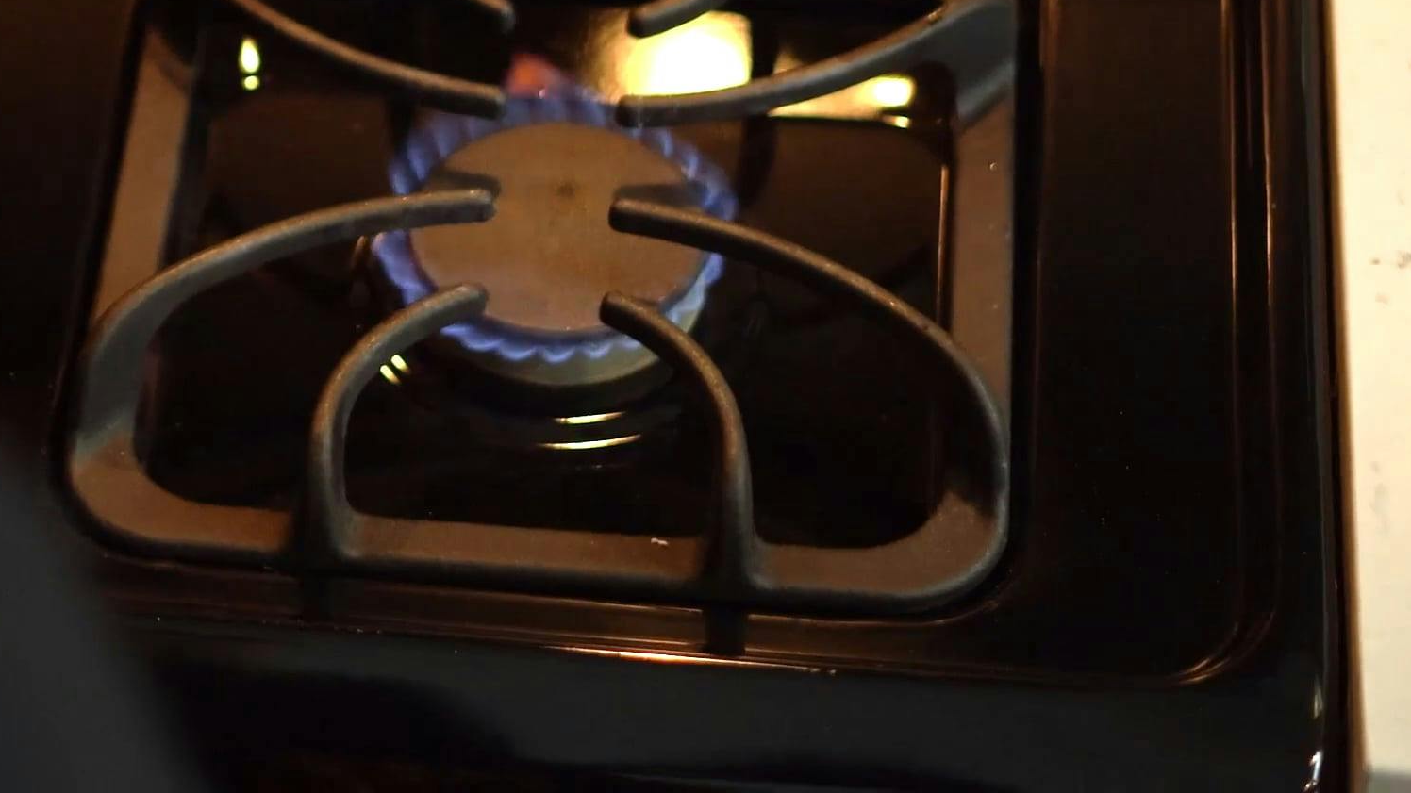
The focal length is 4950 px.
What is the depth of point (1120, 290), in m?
1.26
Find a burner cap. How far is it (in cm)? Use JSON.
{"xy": [553, 233], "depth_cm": 127.0}
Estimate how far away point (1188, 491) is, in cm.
121.2
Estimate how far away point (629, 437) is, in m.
1.25
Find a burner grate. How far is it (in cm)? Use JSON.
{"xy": [462, 19], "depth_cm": 136.5}
